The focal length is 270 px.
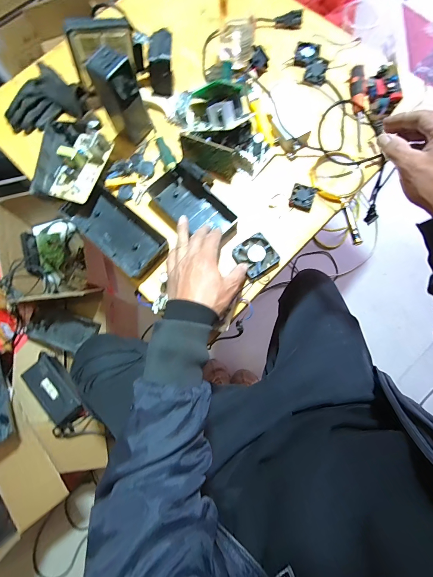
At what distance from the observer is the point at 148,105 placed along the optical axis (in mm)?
511

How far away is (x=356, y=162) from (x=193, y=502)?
56.2 centimetres

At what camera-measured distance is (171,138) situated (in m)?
0.510

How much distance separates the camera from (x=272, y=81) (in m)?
0.511

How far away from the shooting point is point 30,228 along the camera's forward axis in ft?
3.378

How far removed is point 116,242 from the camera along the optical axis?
463 mm

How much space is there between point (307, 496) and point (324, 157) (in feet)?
1.567

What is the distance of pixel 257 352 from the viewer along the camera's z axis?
928 mm

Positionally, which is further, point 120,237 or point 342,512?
point 120,237

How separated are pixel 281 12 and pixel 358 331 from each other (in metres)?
0.667

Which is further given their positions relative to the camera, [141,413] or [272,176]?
[272,176]

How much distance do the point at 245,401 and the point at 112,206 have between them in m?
0.422

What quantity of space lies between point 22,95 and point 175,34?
32.0 centimetres

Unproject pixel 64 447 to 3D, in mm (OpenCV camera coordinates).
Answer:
(-376, 394, 672)

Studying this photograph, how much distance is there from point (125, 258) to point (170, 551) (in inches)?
14.54

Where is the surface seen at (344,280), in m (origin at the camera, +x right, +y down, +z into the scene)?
(0.477, -0.030, 1.011)

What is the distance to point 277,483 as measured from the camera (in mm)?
335

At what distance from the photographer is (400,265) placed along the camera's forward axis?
93.4 centimetres

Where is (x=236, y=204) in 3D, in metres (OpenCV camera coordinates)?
(0.035, -0.149, 0.481)

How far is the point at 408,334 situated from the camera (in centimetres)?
91.7

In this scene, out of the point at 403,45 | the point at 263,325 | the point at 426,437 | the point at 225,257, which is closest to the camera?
the point at 426,437

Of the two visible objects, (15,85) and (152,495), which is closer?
(152,495)

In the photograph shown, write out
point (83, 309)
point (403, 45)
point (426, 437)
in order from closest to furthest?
point (426, 437) → point (83, 309) → point (403, 45)
